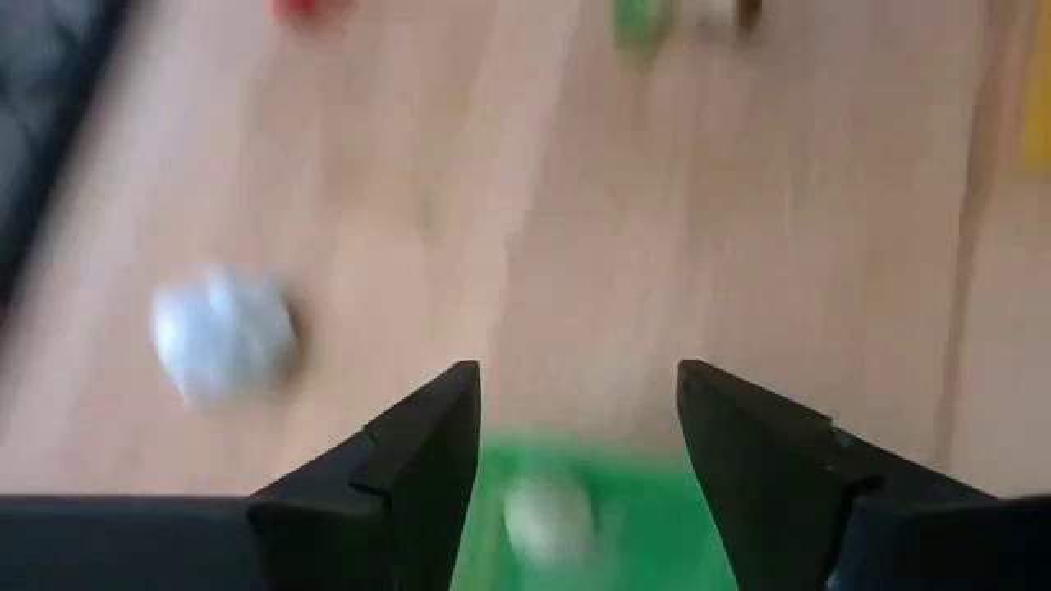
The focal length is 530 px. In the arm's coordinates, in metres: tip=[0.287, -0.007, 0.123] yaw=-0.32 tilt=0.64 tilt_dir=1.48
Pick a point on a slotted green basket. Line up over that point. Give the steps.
Slotted green basket: pixel (659, 552)
Where the gripper would land: (604, 421)
Error right in the image ≈ 0.020 m
Error up in the image ≈ -0.053 m
Image right, in the arm's axes = (cos(yaw), sin(yaw)) = (cos(-0.32), sin(-0.32)) = (0.949, -0.315)
Image up, in the arm's axes = (-sin(yaw), cos(yaw)) = (0.315, 0.949)
Move = error right · image right + error up · image up = 0.020 · (0.949, -0.315) + (-0.053) · (0.315, 0.949) = (0.002, -0.057) m
Goal = tip + move = (0.287, -0.007) + (0.002, -0.057) = (0.289, -0.064) m
Distance to move = √(0.002² + (-0.057)²) = 0.057 m
Lined up before the move (within 0.02 m)? 0.057 ≥ 0.02, so no
